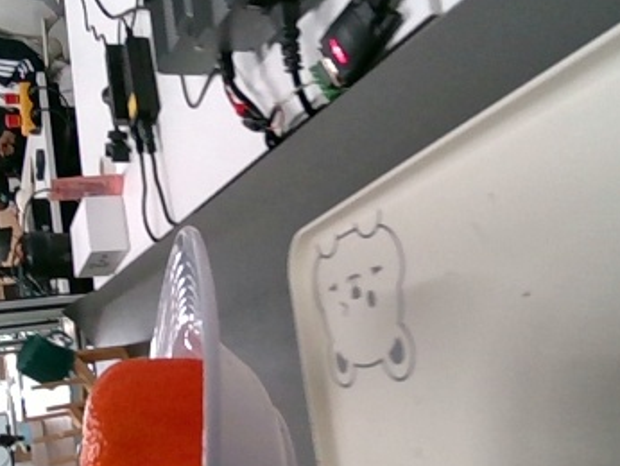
Would you say the spot at pixel <337, 251> lies more than 40 inches from where the camera is? Write 1 for yes and 0 for no.
0

Looking at this photo, what's the depth of the spot at pixel <171, 373>? (Unit: inches) A rough figure will do.
9 inches

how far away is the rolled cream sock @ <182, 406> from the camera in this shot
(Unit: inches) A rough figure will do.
not found

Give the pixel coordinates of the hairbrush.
not in this picture

At which pixel can you see the tray, and how far away, in inches?
<601, 302>, 11 inches

